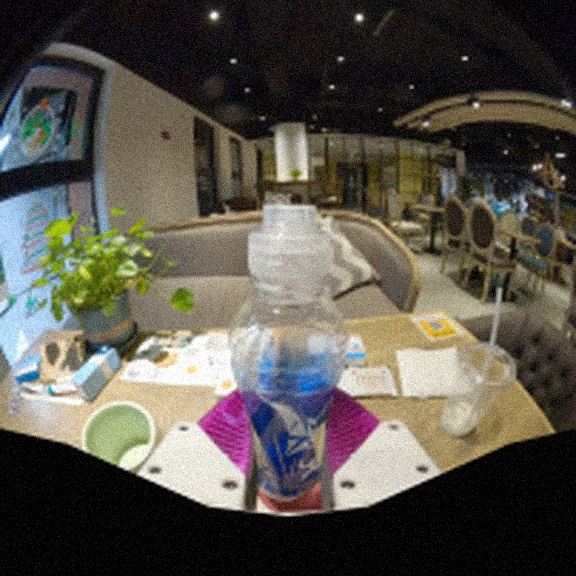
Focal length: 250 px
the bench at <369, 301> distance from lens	1.05 meters.
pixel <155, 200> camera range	2.16 meters.
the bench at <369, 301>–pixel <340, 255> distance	0.26 meters.
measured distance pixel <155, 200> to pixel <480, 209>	3.20 meters.
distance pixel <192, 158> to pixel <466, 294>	3.88 meters.
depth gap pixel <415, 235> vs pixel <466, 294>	1.32 meters.
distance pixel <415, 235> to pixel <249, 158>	4.37 meters.
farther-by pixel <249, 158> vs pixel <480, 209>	3.87 meters.
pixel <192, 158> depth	3.00 meters.
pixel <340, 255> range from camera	1.15 meters.
